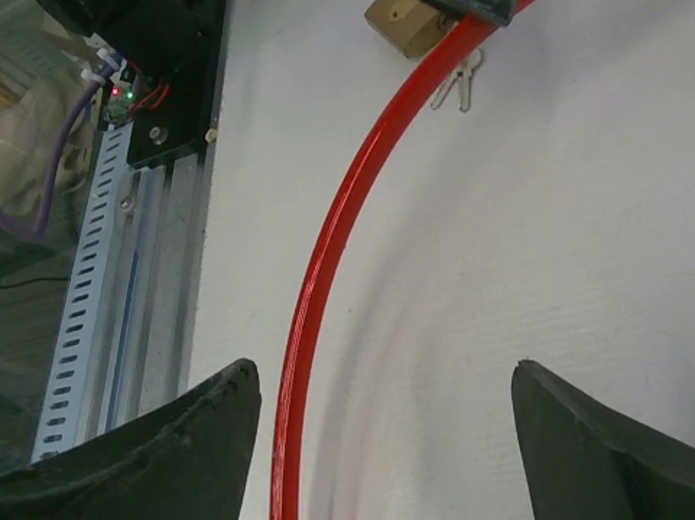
Query: how far is the brass padlock located at <405, 20> away from the gripper tips
In cm, please. Number only.
Result: 26.6
